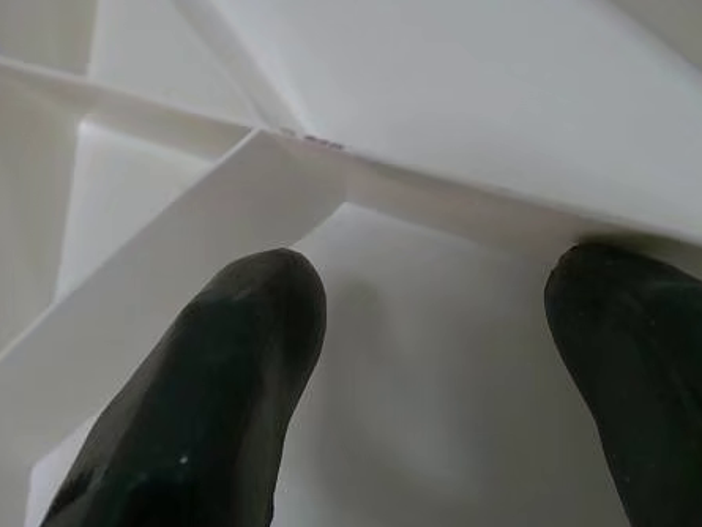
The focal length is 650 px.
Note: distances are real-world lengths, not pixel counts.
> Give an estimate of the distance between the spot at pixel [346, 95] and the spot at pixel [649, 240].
6.5 centimetres.
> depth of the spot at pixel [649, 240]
9.6 centimetres.
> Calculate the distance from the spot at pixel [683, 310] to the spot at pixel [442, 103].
6.7 centimetres.
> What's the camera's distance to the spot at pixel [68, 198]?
15.9 centimetres.
